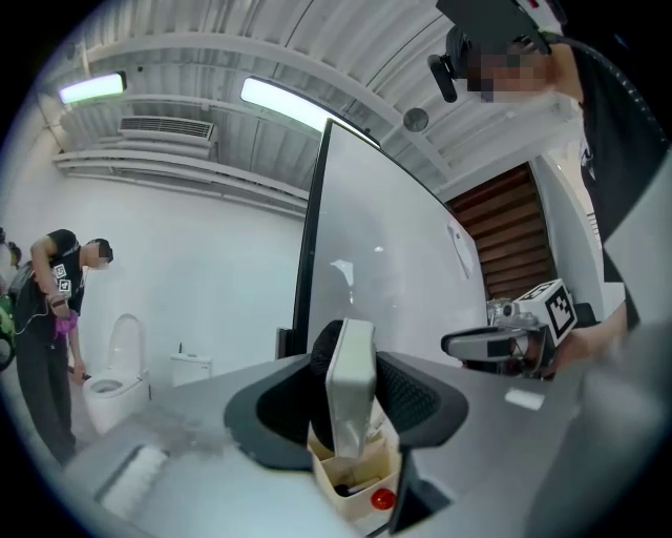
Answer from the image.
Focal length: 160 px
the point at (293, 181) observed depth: 1.83 m
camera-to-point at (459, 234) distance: 0.70 m
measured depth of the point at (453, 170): 1.45 m
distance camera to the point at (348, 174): 0.34 m
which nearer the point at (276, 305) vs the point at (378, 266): the point at (378, 266)
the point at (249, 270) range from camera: 1.63 m
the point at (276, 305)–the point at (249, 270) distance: 0.50 m
